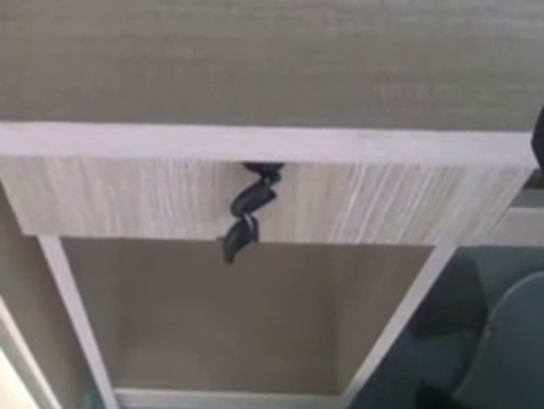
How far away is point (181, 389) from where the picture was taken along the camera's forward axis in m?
0.890

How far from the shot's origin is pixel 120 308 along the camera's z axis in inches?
35.80

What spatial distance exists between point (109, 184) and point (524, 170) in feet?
0.765

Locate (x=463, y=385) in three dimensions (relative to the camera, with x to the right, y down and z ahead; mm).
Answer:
(253, 241, 1038)

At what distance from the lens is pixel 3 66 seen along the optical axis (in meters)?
0.348

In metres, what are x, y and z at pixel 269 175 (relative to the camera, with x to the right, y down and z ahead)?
(-0.002, -0.015, 0.391)

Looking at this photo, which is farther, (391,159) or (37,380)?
(37,380)

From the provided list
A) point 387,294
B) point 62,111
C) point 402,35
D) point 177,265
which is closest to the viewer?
point 62,111

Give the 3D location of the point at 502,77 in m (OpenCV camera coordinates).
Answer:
(0.114, -0.064, 0.382)

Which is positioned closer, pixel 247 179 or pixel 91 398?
pixel 247 179

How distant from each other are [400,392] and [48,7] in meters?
0.797

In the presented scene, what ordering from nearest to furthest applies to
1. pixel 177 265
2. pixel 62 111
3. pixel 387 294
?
pixel 62 111 < pixel 387 294 < pixel 177 265

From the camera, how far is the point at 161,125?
1.122ft

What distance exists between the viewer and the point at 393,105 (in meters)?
0.364

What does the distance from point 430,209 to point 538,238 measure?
9.5 centimetres

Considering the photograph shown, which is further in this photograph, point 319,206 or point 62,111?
point 319,206

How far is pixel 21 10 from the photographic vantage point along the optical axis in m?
0.367

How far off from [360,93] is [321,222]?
12.3 centimetres

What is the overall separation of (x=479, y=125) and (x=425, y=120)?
0.026 m

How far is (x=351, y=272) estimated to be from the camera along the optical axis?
2.743 feet

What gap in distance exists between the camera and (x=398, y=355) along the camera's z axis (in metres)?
1.049

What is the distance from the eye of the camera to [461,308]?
3.570ft
